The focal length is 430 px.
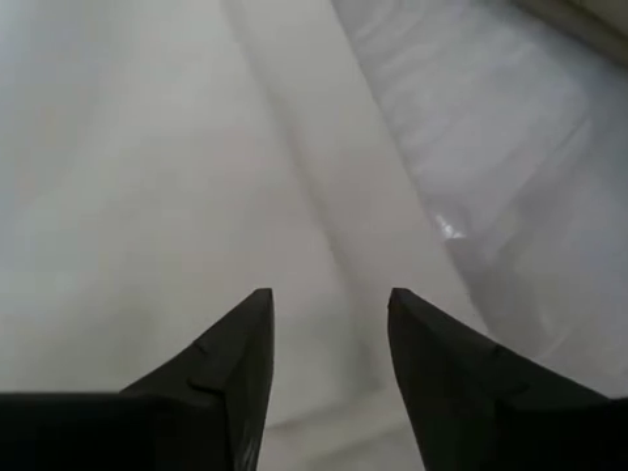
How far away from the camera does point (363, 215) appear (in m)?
0.14

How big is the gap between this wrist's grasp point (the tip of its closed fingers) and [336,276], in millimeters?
28

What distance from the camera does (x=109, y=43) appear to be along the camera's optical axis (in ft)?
0.45

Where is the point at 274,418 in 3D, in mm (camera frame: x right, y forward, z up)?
(-13, 136, -59)

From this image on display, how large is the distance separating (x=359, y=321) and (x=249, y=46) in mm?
96

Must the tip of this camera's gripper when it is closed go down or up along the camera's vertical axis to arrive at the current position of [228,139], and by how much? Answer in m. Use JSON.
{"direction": "up", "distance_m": 0.050}

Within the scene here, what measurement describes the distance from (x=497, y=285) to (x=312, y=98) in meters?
0.08

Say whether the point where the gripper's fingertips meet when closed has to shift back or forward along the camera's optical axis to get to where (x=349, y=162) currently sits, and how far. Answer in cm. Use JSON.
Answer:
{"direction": "forward", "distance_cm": 2.8}

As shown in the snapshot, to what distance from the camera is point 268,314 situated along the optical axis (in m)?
0.09

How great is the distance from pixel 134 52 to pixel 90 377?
0.11 meters

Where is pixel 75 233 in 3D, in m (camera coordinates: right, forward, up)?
(-0.079, 0.136, 0.001)

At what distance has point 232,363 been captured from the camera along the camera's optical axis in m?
0.07

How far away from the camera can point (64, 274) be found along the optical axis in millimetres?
136

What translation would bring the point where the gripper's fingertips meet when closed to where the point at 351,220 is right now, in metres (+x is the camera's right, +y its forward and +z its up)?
(0.008, 0.028, 0.024)

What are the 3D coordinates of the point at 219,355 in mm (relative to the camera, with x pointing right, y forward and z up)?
(-16, 68, -19)

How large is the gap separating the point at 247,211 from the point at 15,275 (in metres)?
0.08

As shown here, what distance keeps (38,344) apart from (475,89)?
0.17 m

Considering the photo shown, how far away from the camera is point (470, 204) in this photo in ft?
0.45

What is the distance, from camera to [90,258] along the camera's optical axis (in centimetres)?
13.6

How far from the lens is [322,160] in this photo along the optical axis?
137 mm

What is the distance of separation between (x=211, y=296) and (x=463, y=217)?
8.5 cm

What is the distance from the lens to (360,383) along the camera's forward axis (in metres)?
0.14
